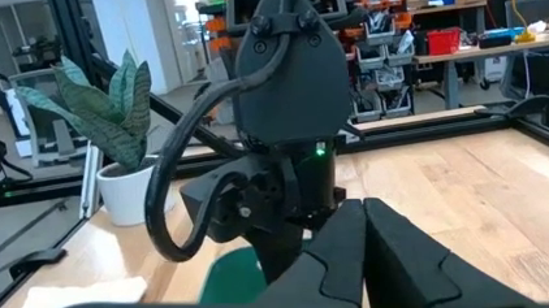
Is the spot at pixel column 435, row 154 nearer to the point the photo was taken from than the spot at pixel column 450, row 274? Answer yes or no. No
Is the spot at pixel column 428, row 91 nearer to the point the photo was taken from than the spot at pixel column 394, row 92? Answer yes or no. No
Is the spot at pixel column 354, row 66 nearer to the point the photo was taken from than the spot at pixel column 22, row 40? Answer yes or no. Yes
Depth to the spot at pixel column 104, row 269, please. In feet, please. 1.7
